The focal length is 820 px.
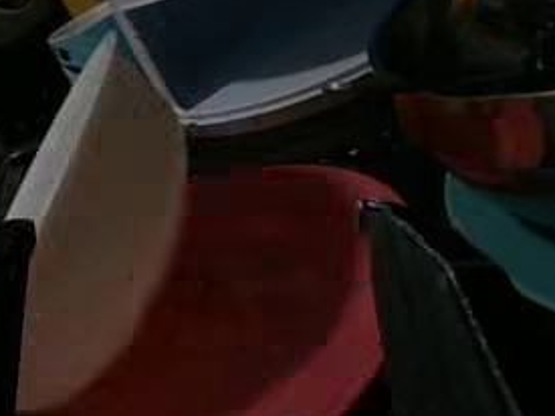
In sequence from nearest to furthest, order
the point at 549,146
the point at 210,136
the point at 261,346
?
the point at 549,146 < the point at 261,346 < the point at 210,136

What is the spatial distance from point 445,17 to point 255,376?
5.38 inches

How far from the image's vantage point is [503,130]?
0.209 m

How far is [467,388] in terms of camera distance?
82 mm

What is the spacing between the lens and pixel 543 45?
297mm

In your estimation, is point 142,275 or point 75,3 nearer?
point 142,275

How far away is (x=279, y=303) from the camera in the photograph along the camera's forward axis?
298 mm

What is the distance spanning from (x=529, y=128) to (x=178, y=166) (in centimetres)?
11.8

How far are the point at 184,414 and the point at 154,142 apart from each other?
0.290ft

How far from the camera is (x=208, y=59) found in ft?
1.663

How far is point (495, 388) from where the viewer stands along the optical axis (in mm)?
77

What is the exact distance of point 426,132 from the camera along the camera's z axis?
0.772 ft

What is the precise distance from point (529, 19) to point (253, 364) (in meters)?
0.153

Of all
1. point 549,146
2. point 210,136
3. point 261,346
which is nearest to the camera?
point 549,146

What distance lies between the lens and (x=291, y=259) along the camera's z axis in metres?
0.315

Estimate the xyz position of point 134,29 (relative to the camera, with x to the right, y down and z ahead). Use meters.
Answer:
(-0.089, -0.112, 0.498)

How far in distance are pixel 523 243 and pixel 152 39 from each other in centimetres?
31.2

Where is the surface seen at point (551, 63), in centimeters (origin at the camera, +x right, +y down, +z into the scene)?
(9.2, -5.0, 29.3)

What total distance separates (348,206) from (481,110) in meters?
0.115

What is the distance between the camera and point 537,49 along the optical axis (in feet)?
0.971

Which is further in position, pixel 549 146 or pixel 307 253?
pixel 307 253

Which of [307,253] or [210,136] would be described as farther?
[210,136]

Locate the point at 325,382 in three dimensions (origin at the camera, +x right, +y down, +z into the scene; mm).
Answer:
(13, 50, 248)
